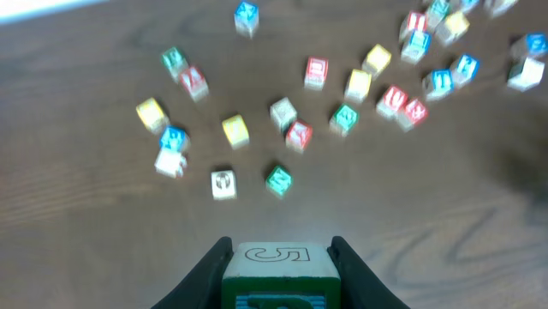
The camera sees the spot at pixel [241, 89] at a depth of 446 mm.
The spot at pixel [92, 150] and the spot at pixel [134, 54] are 169 mm apart.
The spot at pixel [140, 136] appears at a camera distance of 426 mm.
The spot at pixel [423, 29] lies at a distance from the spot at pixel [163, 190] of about 478 mm.
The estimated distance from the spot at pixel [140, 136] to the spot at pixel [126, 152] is 31 mm.
